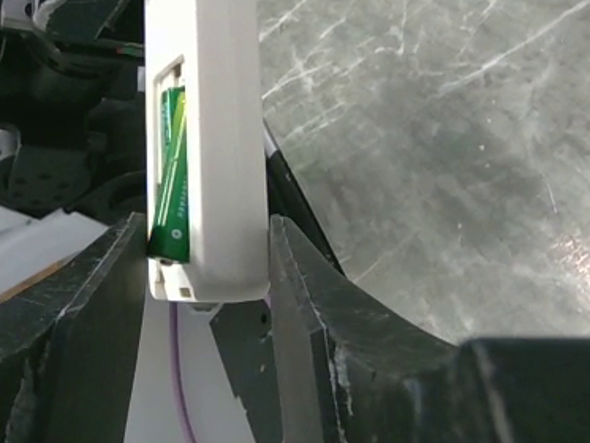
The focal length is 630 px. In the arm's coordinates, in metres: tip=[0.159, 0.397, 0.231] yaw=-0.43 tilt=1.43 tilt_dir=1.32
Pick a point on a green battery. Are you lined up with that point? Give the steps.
Green battery: at (171, 227)
Spot straight below the gripper: (207, 229)
Offset right in the picture ≈ 0.001 m
Offset up in the picture ≈ -0.002 m
Picture right, in the arm's axes = (cos(yaw), sin(yaw)) = (cos(-0.43), sin(-0.43)) = (0.909, -0.417)
Picture up, in the arm's axes = (-sin(yaw), cos(yaw)) = (0.417, 0.909)
Move = offset right · picture right + offset up · picture up = 0.001 · (0.909, -0.417) + (-0.002) · (0.417, 0.909) = (0.000, -0.002) m
Target = tip + move = (0.159, 0.397) + (0.000, -0.002) = (0.159, 0.395) m
Distance to move = √(0.000² + (-0.002)²) = 0.002 m
Lined up (within 0.02 m)? 0.002 < 0.02, so yes
